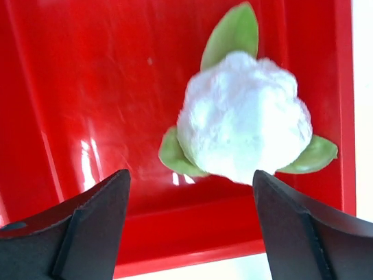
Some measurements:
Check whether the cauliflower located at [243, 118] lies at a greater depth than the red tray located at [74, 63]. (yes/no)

No.

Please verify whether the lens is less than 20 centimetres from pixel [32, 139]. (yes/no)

No.

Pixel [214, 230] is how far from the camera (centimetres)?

Roughly 24.6 centimetres from the viewpoint.

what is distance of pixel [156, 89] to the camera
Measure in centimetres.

Pixel [156, 89] sits about 26.4 centimetres away.

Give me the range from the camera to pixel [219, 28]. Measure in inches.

It's about 9.1 inches away.

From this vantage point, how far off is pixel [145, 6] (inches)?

It's roughly 9.8 inches from the lens.

